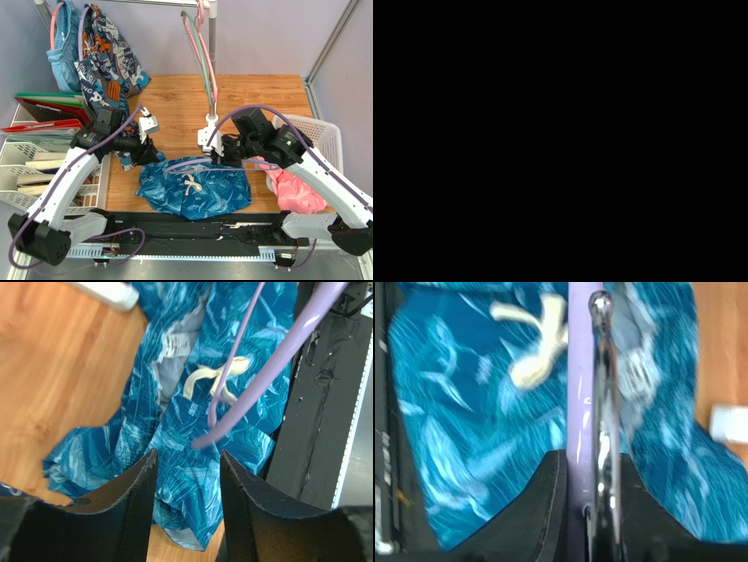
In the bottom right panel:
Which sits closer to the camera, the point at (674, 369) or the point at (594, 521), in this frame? point at (594, 521)
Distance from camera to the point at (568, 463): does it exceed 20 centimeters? No
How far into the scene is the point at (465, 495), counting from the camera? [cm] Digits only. 38.2
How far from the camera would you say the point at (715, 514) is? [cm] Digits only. 39.7
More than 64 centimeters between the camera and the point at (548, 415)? No
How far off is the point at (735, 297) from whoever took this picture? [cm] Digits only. 42.0
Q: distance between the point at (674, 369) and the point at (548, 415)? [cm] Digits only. 9.9
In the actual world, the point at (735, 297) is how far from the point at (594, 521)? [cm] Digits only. 37.8
